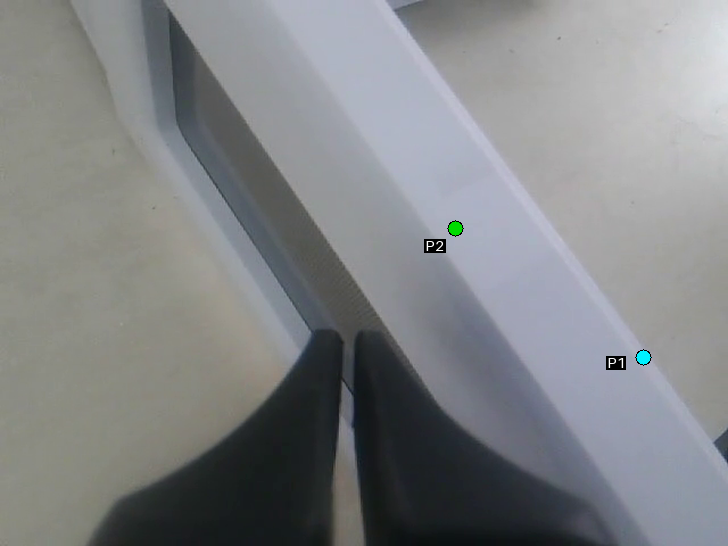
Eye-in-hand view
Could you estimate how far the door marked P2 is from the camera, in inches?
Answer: 4.9 inches
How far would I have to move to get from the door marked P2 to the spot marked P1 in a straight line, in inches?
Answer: 2.0 inches
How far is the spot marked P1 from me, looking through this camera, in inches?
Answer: 4.9 inches
